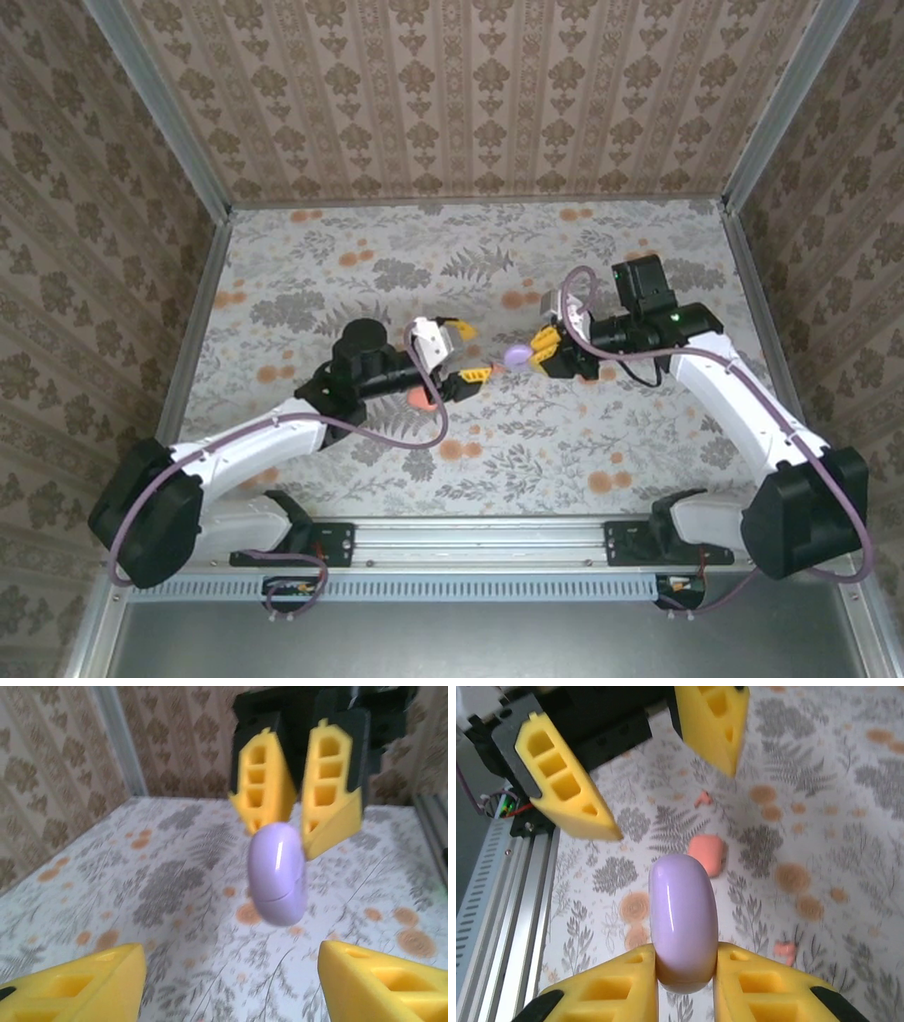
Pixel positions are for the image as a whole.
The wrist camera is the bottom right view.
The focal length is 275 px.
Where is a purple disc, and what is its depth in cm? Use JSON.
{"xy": [681, 910], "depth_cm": 8.0}
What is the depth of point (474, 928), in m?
0.352
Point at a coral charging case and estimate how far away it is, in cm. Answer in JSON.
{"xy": [707, 853], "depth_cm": 34.5}
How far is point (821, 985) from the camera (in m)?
0.064
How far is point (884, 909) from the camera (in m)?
0.295
